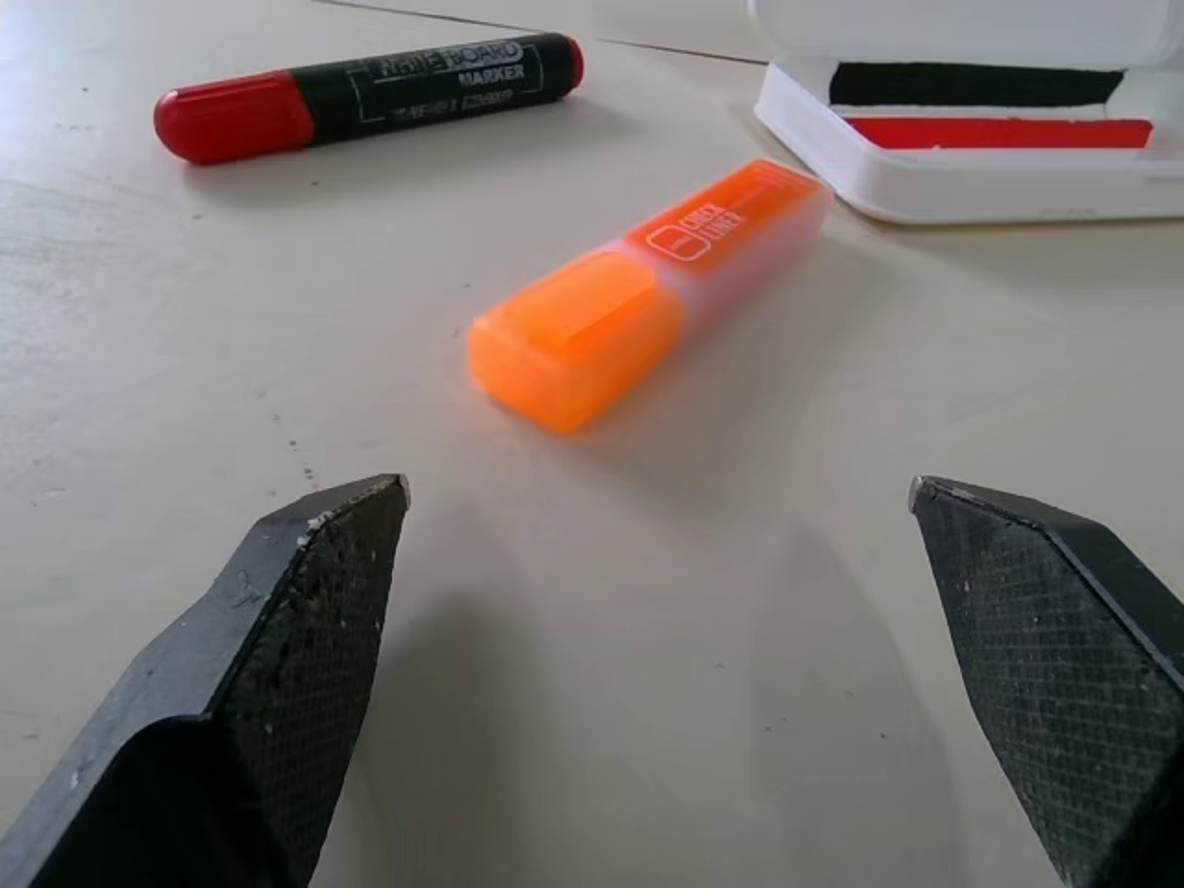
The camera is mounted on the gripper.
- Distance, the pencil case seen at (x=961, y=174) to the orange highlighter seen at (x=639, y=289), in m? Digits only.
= 0.110
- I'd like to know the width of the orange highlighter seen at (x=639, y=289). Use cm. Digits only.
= 2.5
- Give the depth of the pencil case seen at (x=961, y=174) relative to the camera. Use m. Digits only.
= 0.190
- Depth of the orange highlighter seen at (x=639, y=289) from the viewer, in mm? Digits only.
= 140
